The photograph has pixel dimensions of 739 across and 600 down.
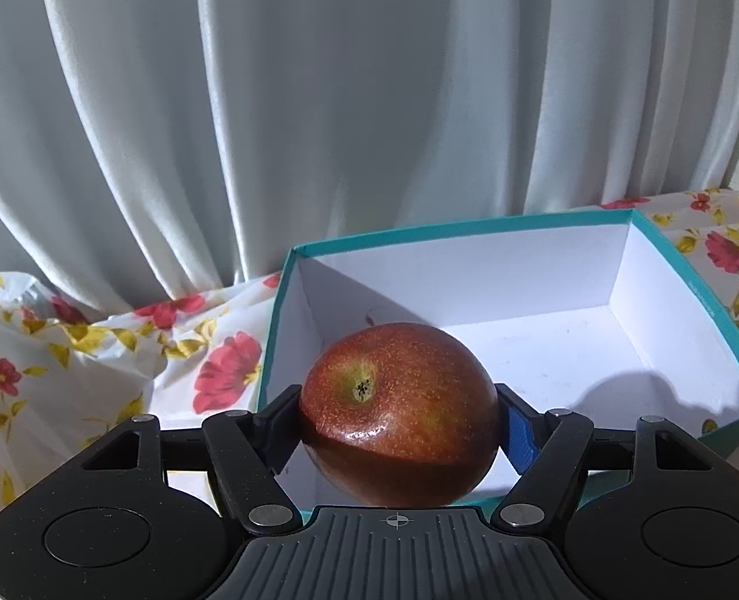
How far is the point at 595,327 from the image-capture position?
352mm

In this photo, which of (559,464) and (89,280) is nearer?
(559,464)

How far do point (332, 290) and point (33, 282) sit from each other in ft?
1.182

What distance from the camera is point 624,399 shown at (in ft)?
0.959

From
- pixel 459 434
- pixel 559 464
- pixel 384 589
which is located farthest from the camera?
pixel 459 434

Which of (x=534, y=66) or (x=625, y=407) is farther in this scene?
(x=534, y=66)

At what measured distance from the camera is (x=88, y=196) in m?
0.384

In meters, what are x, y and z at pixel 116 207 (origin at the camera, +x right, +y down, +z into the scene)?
(-0.277, -0.098, 0.398)

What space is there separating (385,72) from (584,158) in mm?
263

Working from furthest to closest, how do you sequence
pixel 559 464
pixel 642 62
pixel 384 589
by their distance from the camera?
1. pixel 642 62
2. pixel 559 464
3. pixel 384 589

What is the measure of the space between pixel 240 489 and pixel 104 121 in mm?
354

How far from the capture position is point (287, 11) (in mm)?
291

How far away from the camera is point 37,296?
0.386 meters

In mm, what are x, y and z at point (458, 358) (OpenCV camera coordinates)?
(25, 16, 116)

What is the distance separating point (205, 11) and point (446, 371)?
31.9 cm

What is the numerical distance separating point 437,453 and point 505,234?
0.816 feet

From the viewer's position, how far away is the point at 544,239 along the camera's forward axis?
0.319m

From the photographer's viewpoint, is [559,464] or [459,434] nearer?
[559,464]

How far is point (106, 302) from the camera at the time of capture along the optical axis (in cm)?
43.9

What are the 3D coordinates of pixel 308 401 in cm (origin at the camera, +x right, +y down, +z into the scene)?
(-1.7, 2.9, 11.8)

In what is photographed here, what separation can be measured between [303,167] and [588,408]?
0.334m

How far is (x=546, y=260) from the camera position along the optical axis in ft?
1.096

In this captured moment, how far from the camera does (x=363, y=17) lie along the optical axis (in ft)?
1.045
